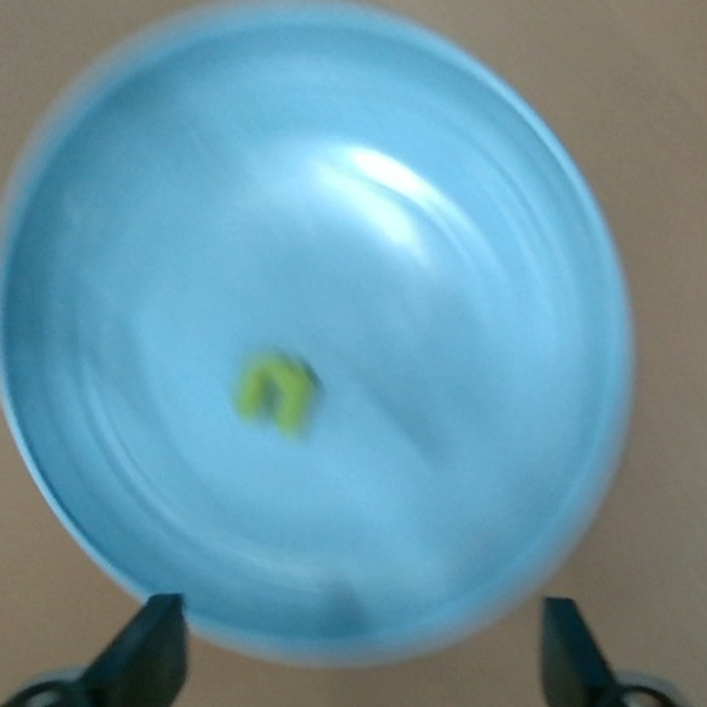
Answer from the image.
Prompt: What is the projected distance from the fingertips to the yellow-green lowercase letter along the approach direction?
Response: Roughly 58mm ahead of the tips.

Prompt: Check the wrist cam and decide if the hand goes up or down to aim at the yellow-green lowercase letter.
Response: Nudge it up.

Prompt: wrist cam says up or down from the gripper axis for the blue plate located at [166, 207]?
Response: In the picture, up.

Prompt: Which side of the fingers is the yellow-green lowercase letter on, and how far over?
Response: 31mm to the left to line up with the yellow-green lowercase letter.

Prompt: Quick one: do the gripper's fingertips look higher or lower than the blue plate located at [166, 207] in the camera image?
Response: The gripper's fingertips are lower in the camera image.

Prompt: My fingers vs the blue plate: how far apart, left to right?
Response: 67mm to the left or so.

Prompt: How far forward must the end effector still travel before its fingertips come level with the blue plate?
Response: Looks like 56mm.

